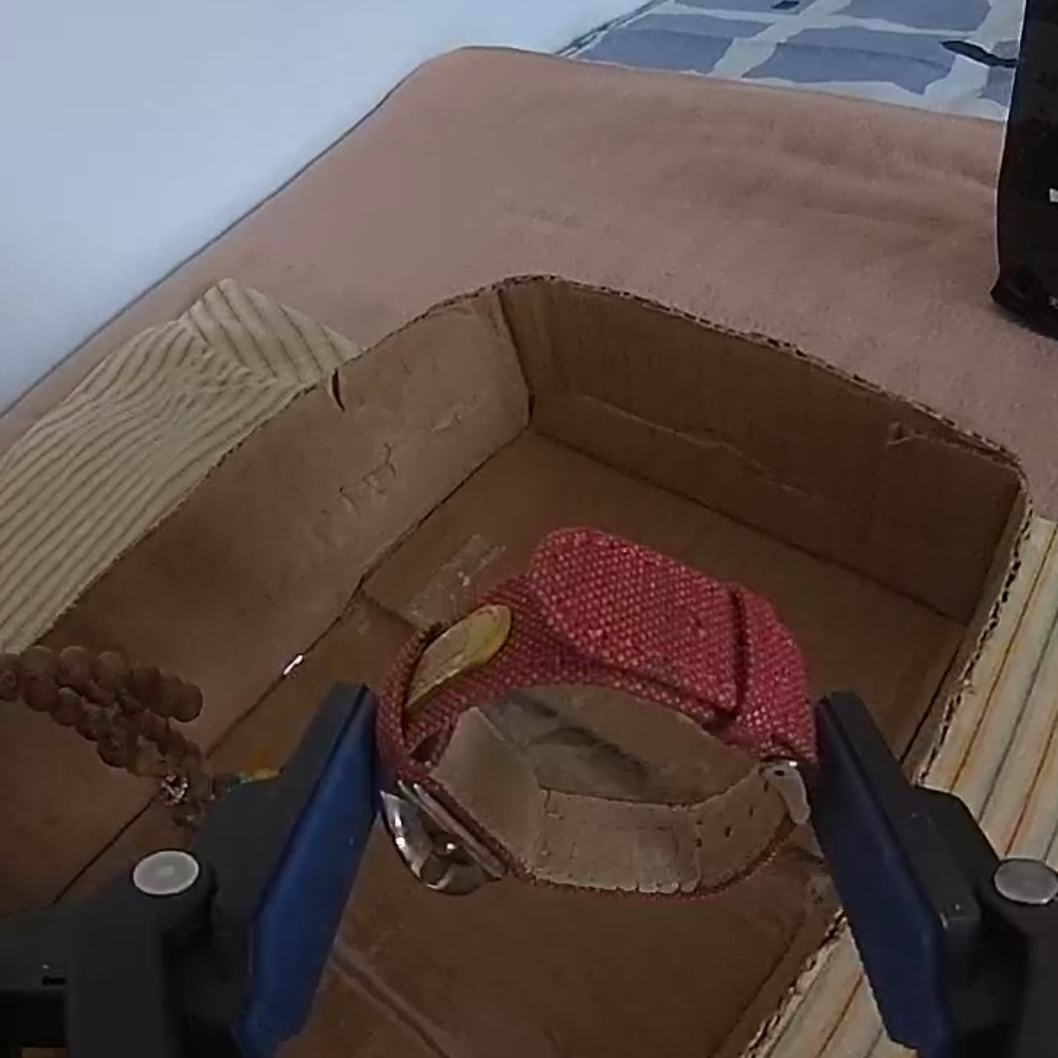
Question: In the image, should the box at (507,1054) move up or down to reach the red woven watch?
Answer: up

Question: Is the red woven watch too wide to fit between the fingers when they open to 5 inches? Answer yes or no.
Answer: no

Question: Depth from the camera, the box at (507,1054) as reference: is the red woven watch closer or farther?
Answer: closer

